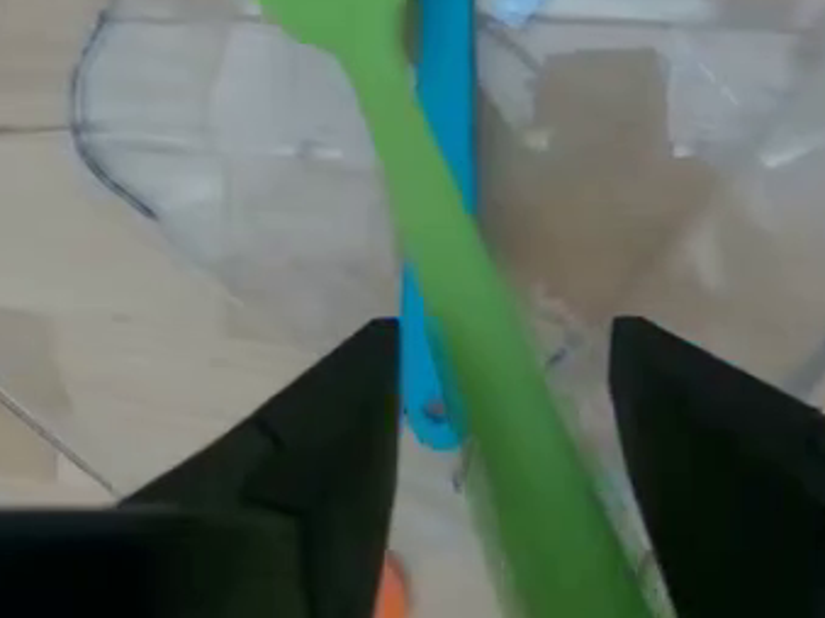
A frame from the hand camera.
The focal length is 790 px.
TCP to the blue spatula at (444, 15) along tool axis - 0.08 m
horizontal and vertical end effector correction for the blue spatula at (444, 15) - 0.01 m to the left; 0.04 m up
